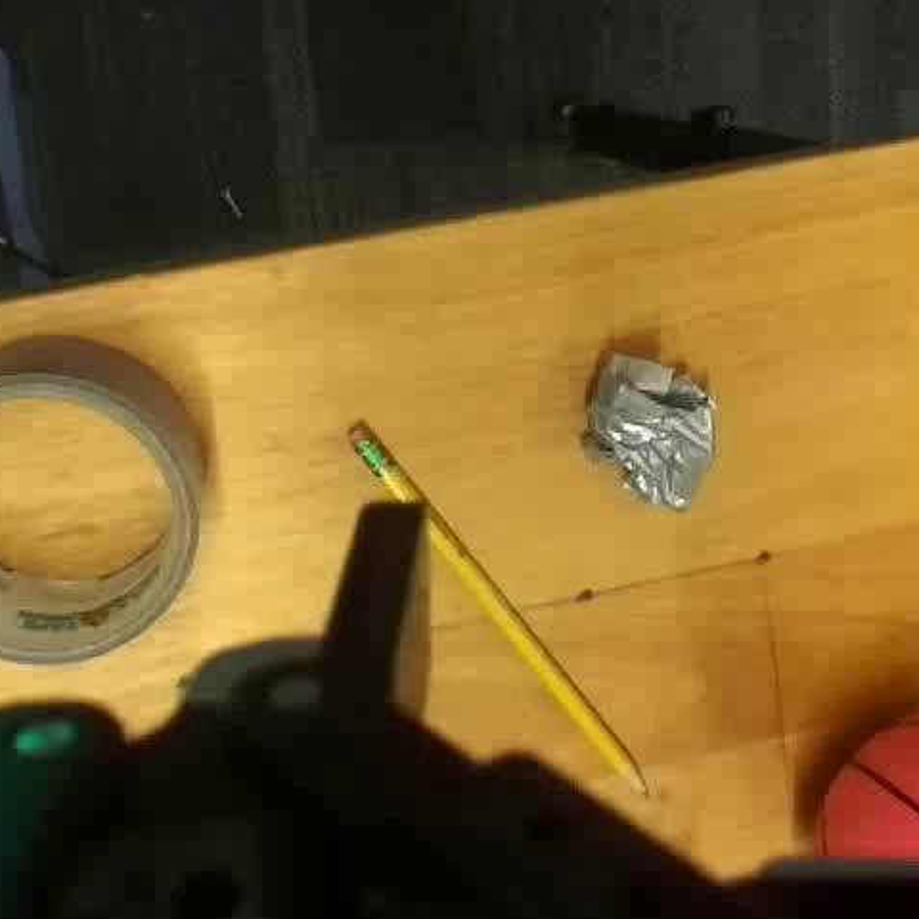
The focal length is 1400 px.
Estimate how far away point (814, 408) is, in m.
0.50
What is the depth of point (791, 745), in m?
0.54
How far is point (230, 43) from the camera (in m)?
1.37
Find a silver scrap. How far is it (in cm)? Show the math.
Position in the image: (653, 410)
Opposite edges: (587, 411), (713, 453)
Size in pixels = sqrt((713 - 587)**2 + (453 - 411)**2) = 133 px
Physical size ~ 4.5 cm
Distance = focal length * physical size / size in pixels = 1400 * 4.5 / 133 = 47.4 cm
